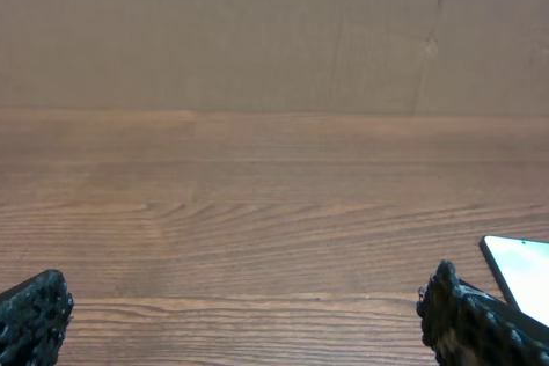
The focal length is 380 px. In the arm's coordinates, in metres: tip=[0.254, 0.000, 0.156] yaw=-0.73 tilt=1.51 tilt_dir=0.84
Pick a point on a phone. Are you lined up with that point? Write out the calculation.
Phone: at (547, 285)
Going straight down, the gripper lands: below the picture
Gap right in the picture ≈ 0.254 m
Gap up in the picture ≈ 0.153 m
Picture right, in the arm's axes = (cos(yaw), sin(yaw)) = (cos(-0.73), sin(-0.73)) = (0.745, -0.667)
Picture up, in the arm's axes = (-sin(yaw), cos(yaw)) = (0.667, 0.745)
Move = gap right × picture right + gap up × picture up = 0.254 × (0.745, -0.667) + 0.153 × (0.667, 0.745) = (0.291, -0.055) m
Target = tip + move = (0.254, 0.000) + (0.291, -0.055) = (0.545, -0.055) m
Length of the move = √(0.291² + (-0.055)²) = 0.296 m
Lined up (within 0.02 m)? 0.296 ≥ 0.02, so no
